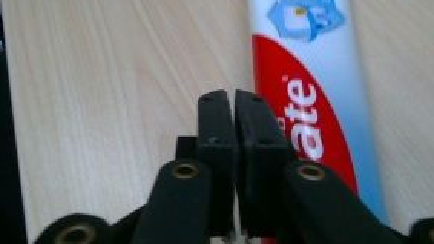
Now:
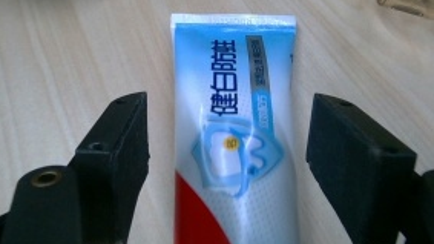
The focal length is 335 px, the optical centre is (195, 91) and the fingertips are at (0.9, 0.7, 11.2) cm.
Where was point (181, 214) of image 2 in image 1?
[261, 56]
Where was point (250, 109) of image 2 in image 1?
out of view
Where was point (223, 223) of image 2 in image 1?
[298, 56]
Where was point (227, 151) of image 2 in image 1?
[297, 15]
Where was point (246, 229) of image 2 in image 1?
[318, 60]
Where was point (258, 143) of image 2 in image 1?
[323, 10]
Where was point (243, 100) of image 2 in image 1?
out of view
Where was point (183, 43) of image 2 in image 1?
out of view
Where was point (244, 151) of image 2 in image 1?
[312, 15]
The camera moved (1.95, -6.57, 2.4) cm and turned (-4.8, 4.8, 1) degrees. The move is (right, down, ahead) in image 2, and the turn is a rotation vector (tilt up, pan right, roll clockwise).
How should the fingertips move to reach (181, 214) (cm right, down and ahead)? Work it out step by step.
In image 1: (261, 56)
Lens distortion: small
Corrected for the turn = (261, 56) rotated by (4.8, -4.8, -1) degrees = (232, 27)
Disparity in y = 27 - 214 = -187 px
Pixels from centre = 27 - 91 = -64 px
Depth = (focal length · move down - pixels from centre · move ahead) / disparity = (335 · (-6.57) - (-64) · 2.4) / (-187) = (-2200.95 - (-153.6)) / (-187) = -2047.35 / (-187) = 10.9 cm
Right of the camera = (x - centre x) · depth / focal length = (181 - 195) · 10.9 / 335 = -0.5 cm
Down from the camera = (y - centre y) · depth / focal length = (214 - 91) · 10.9 / 335 = 4.0 cm
From the fingertips = (right, down, depth) - fingertips = (-0.5, 4.0, 10.9) - (0.9, 0.7, 11.2) = (-1.4, 3.3, -0.3) cm
Between the fingers? no
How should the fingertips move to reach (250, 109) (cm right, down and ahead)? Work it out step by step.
In image 1: out of view, so can't triangulate
Depth ≈ 12.6 cm
Right of the camera = (x - centre x) · depth / focal length = (250 - 195) · 12.6 / 335 = 2.1 cm
Down from the camera = (y - centre y) · depth / focal length = (109 - 91) · 12.6 / 335 = 0.7 cm
From the fingertips = (right, down, depth) - fingertips = (2.1, 0.7, 12.6) - (0.9, 0.7, 11.2) = (1.2, 0.0, 1.4) cm
Between the fingers? maybe
